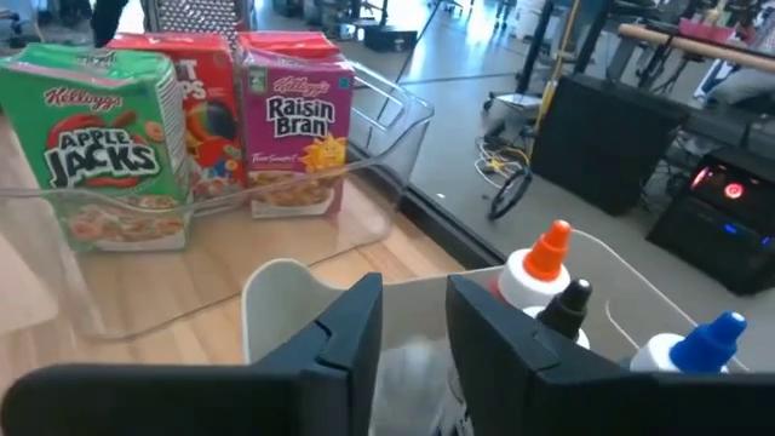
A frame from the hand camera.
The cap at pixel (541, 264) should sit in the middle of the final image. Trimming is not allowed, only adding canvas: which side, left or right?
Right
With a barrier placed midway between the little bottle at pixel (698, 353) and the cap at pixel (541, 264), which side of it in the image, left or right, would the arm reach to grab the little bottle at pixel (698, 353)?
Right
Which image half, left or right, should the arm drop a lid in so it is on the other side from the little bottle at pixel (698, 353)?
Left
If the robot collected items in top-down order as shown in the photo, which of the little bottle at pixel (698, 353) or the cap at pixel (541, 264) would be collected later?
The little bottle
